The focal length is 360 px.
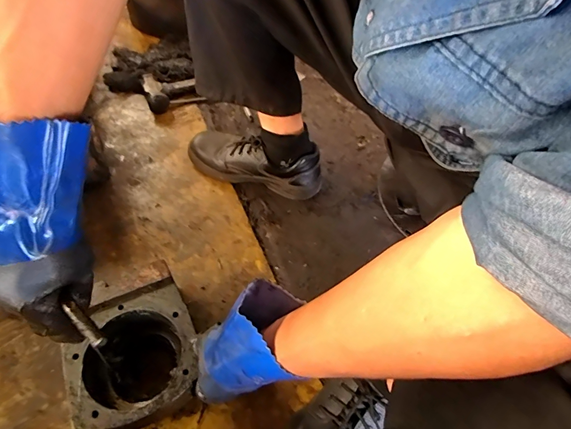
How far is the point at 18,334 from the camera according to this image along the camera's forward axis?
0.54 metres

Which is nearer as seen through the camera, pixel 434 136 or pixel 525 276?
pixel 525 276

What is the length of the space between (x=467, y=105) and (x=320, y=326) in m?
0.18

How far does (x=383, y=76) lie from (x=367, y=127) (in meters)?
0.70

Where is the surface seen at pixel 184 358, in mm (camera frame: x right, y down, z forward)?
(-128, 181, 453)

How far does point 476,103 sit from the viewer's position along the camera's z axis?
0.16m

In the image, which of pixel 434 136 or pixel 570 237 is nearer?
pixel 570 237

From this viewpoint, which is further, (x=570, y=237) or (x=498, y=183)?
(x=498, y=183)

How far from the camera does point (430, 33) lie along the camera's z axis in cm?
16.4

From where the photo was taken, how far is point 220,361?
0.37 metres

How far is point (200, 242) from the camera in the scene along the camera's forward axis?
2.110ft

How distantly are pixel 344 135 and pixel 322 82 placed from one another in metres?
0.20

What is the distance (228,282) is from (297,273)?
0.12 meters

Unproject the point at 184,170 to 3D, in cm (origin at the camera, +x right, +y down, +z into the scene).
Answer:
(-20.8, -9.1, 73.4)

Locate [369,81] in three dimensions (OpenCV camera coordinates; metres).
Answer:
(0.046, -0.073, 0.198)

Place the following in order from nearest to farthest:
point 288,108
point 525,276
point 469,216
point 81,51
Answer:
point 525,276 → point 469,216 → point 81,51 → point 288,108

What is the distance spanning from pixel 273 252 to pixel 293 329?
34.4cm

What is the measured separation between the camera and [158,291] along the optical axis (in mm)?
498

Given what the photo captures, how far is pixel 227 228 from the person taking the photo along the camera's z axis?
2.172 ft

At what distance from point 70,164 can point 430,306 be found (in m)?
0.27

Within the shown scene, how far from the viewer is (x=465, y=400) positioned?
0.799ft

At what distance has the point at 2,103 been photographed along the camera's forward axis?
0.798ft

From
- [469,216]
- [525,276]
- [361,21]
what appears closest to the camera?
[525,276]
